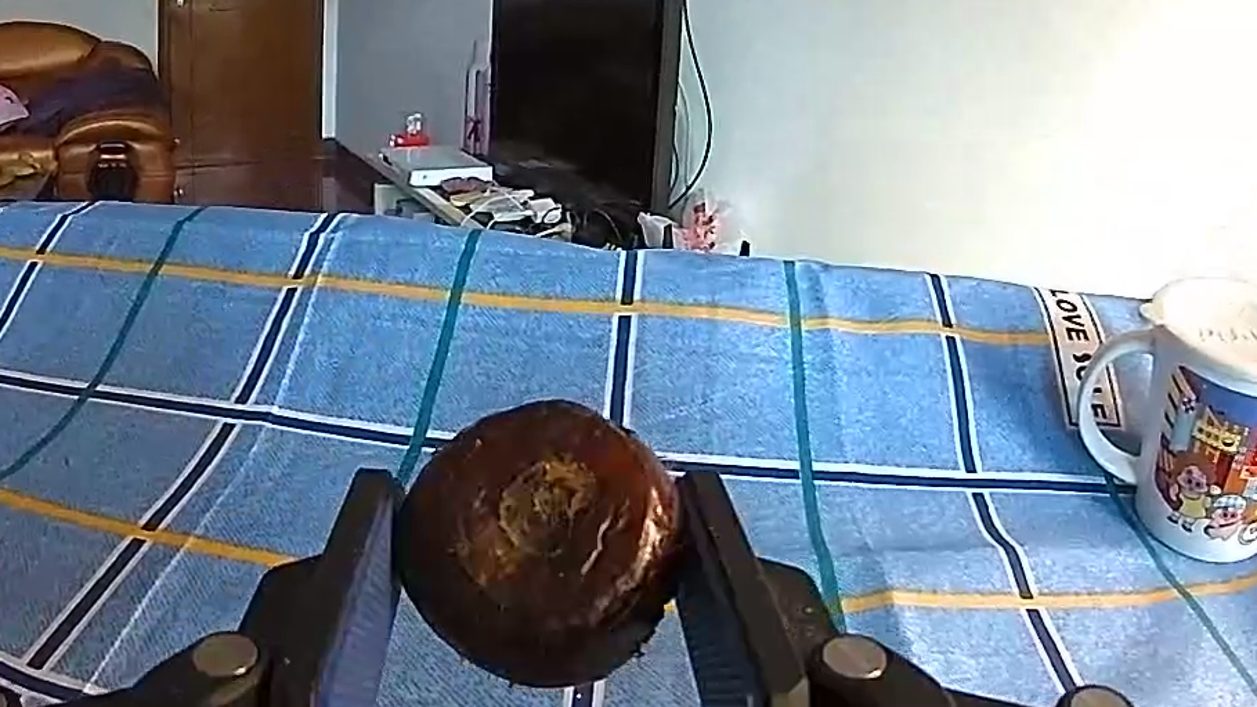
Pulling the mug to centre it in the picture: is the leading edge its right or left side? Left
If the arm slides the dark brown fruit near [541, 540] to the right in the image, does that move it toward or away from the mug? Toward
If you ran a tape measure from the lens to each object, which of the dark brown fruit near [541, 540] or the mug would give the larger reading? The mug
